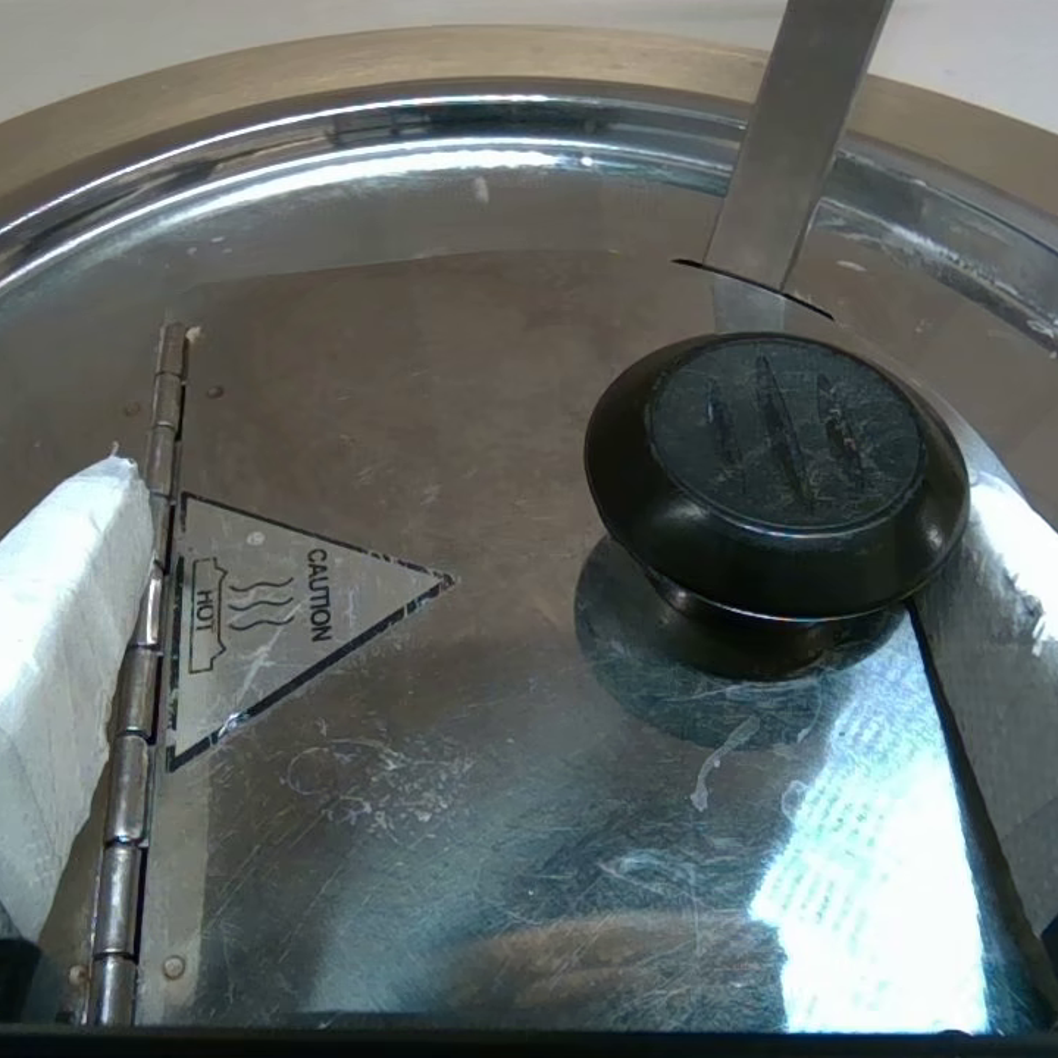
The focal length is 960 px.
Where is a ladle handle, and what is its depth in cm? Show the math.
Pixel: (794, 149)
Edge pixels: (750, 115), (836, 146)
Span in the image = √((836 − 750)² + (146 − 115)²) = 91 px
Physical span ≈ 1.4 cm
Depth = focal length × physical span / span in the image = 960 × 1.4 / 91 = 14.8 cm
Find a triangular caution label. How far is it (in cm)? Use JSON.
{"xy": [278, 631], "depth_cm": 13.4}
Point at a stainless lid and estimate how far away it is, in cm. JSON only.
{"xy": [403, 822], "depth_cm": 12.0}
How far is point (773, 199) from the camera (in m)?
0.157
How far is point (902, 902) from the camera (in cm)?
11.3
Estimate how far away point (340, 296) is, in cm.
17.3
